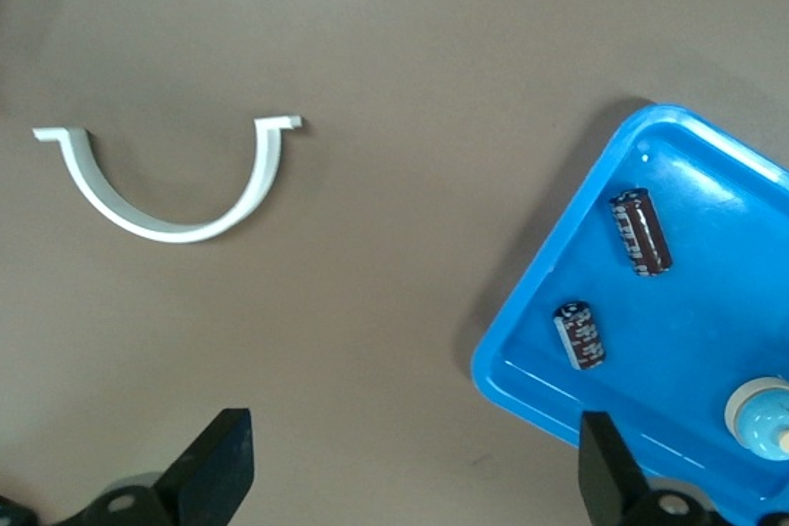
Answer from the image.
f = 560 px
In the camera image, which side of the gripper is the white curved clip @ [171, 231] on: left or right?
left
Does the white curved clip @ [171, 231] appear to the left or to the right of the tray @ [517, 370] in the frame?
left
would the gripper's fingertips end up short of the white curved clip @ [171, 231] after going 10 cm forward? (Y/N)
Y
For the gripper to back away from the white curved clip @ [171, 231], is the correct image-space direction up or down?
down
